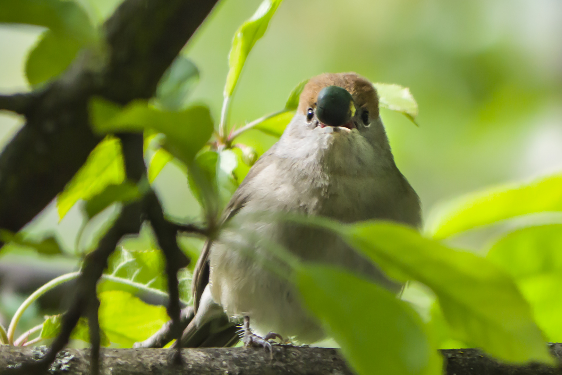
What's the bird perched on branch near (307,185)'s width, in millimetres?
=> 41mm.
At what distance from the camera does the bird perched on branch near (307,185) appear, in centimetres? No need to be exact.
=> 17cm.
